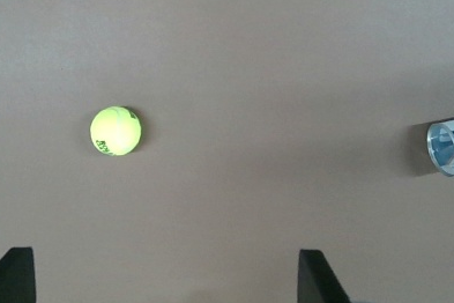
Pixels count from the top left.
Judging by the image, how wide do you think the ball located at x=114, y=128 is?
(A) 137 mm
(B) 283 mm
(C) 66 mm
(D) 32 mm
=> (C)
